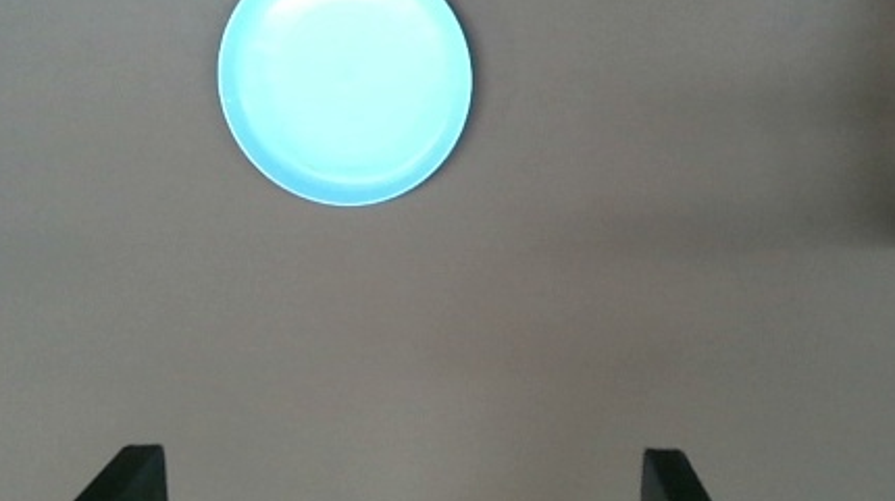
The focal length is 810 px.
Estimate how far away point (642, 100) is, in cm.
58.8
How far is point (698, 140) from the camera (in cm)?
59.1
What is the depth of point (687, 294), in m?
0.618
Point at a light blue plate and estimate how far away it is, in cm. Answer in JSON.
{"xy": [344, 71], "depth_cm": 59.0}
